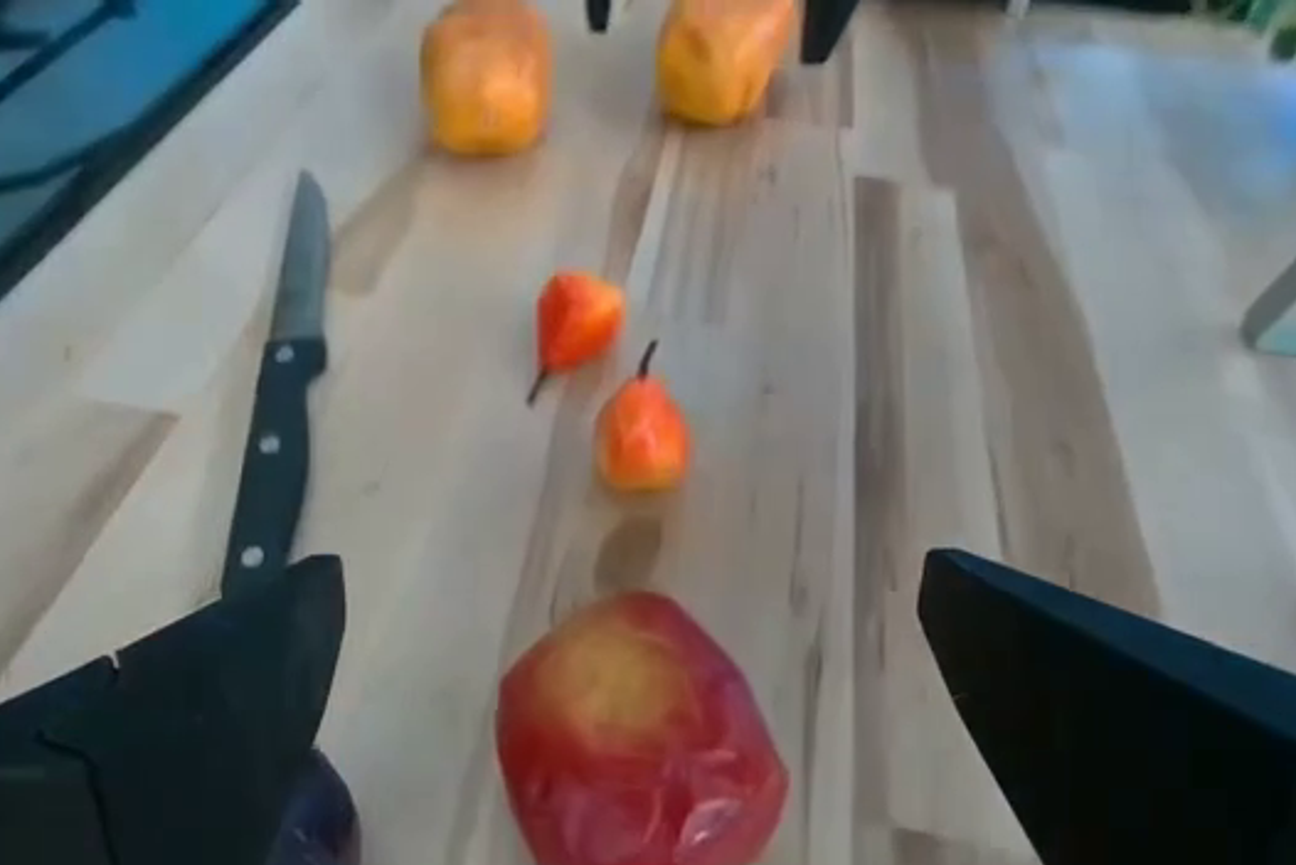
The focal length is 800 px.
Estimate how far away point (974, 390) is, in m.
0.281
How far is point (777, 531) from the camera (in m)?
0.243
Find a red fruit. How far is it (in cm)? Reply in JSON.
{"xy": [636, 750], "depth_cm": 14.5}
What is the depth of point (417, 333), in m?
0.292
